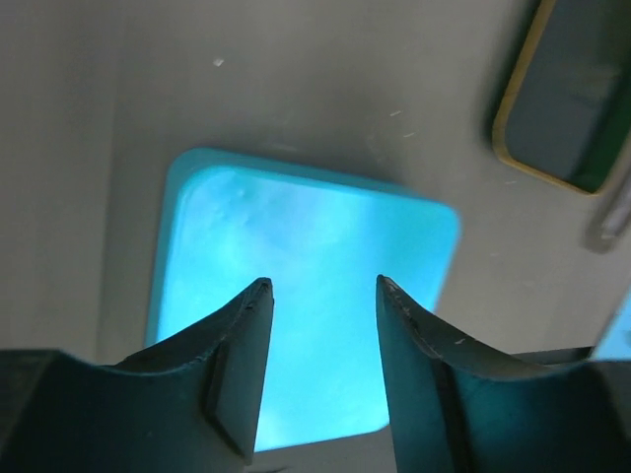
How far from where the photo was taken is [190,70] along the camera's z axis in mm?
218

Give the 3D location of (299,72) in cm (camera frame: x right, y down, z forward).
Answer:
(-1.3, -10.4, 24.3)

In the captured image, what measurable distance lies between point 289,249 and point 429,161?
16.0 cm

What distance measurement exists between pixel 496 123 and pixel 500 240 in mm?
123

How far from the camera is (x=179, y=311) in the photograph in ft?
0.636

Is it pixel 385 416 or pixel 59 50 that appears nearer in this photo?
pixel 59 50

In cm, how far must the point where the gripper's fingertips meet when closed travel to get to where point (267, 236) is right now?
6.1

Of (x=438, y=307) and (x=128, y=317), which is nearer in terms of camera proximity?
(x=128, y=317)

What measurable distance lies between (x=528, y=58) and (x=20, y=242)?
358 millimetres

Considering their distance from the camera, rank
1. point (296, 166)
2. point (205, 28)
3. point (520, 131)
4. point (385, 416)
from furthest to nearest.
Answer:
point (520, 131) → point (385, 416) → point (296, 166) → point (205, 28)

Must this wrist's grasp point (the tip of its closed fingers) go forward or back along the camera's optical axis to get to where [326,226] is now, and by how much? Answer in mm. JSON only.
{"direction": "forward", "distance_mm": 63}

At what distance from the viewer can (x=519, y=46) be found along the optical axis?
30.5 centimetres

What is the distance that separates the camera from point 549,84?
0.328m

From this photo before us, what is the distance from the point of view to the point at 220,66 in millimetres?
224

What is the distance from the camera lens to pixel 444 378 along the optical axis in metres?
0.062

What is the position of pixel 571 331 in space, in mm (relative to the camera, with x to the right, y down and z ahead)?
(322, 121, 488)

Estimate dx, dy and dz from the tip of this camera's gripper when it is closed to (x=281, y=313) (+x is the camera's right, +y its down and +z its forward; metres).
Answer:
(-0.023, 0.024, 0.069)

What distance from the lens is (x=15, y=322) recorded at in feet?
0.738

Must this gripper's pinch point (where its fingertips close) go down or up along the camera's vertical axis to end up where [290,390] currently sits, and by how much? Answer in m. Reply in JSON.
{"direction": "down", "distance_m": 0.077}

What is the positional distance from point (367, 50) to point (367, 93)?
2.7 centimetres

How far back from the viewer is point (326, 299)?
229 millimetres

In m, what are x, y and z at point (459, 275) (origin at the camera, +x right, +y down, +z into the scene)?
(0.133, 0.037, 0.367)

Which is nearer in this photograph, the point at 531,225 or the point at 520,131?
the point at 520,131

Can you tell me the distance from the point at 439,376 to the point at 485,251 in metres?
0.337

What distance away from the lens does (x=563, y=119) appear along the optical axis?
34.9 cm

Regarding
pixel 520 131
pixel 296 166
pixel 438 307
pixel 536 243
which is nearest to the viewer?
pixel 296 166

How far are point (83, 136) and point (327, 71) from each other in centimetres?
15.0
